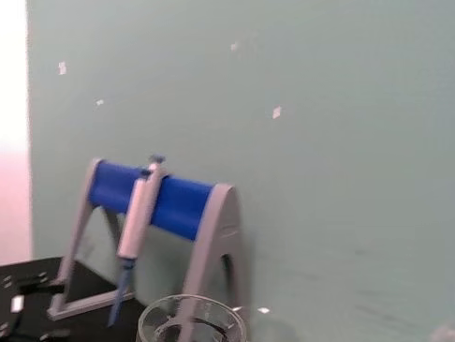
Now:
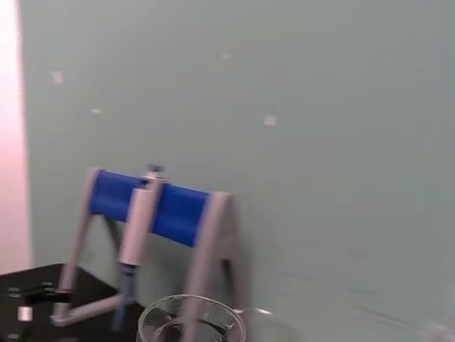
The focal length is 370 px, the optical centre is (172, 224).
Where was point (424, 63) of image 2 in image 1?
[442, 53]
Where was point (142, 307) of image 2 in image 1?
[141, 305]
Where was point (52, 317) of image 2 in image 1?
[49, 310]
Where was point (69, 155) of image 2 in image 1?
[72, 146]
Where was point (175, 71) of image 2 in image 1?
[181, 61]
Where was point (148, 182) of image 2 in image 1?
[150, 173]
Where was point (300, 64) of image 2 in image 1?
[310, 54]
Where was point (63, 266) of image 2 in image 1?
[61, 259]
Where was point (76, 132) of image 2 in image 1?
[79, 123]
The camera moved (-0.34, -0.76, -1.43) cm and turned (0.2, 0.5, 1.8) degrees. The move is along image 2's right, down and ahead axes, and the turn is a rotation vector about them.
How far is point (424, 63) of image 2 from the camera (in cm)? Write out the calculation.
In image 1: (442, 53)
Lens distortion: small
Corrected for the turn = (442, 53) rotated by (-0.2, -0.5, -1.8) degrees = (431, 47)
Parallax in y = 47 − 63 = -16 px
Pixels from centre = 47 − 224 = -177 px
Depth = (focal length × move down − pixels from centre × move ahead) ÷ parallax = (370 × (-0.76) − (-177) × (-1.43)) ÷ (-16) = (-281.2 − 253.11) ÷ (-16) = -534.31 ÷ (-16) = 33.4 cm
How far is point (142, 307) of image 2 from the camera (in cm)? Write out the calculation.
In image 1: (141, 305)
Lens distortion: small
Corrected for the turn = (141, 305) rotated by (-0.2, -0.5, -1.8) degrees = (140, 307)
Parallax in x = 140 − 142 = -2 px, too small to triangulate
Depth ≈ 72.2 cm
